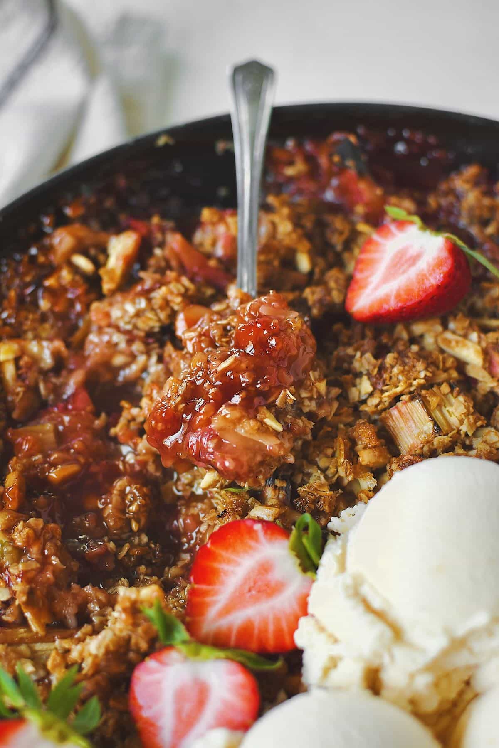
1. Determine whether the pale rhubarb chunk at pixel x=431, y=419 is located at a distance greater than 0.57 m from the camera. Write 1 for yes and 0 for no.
0
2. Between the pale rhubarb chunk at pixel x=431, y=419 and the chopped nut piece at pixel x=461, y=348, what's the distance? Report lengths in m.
About 0.030 m apart.
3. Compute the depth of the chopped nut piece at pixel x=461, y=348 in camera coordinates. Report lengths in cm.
About 32.7 cm from the camera.
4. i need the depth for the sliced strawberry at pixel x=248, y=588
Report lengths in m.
That's 0.289 m.
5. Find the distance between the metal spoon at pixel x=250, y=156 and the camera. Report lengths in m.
Close to 0.359 m.
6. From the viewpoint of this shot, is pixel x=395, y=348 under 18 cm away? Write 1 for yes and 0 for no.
0
